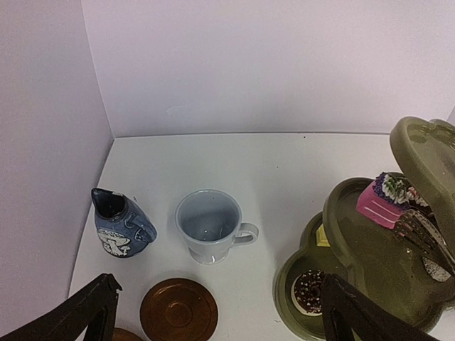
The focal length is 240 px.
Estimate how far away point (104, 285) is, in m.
0.08
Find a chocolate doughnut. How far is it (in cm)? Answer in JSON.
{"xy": [310, 291], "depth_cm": 29.0}
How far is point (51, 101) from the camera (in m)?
0.30
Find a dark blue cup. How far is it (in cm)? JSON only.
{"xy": [119, 224], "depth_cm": 31.8}
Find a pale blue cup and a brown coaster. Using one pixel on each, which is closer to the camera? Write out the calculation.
Pale blue cup: pixel (210, 224), depth ≈ 36.1 cm
Brown coaster: pixel (178, 310), depth ≈ 29.4 cm
Depths: 29.4 < 36.1
Closer to the camera: brown coaster
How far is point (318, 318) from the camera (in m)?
0.28
